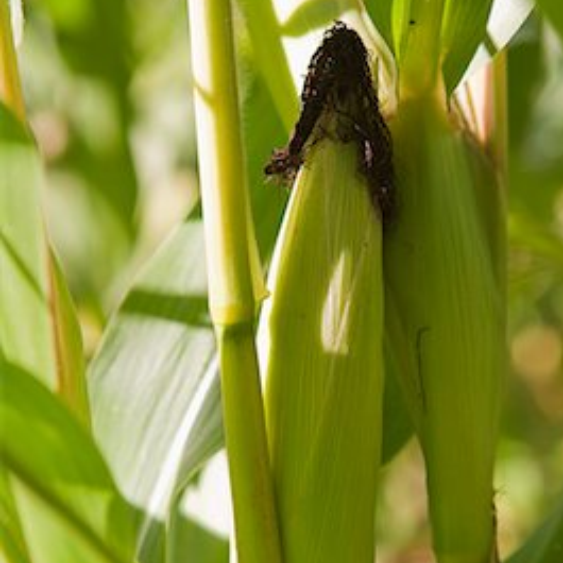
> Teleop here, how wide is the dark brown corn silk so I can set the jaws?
approximately 4.6 centimeters
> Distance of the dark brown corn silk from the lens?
approximately 98.6 centimeters
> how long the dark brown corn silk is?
approximately 8.0 centimeters
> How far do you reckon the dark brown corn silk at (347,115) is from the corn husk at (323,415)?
approximately 12.2 centimeters
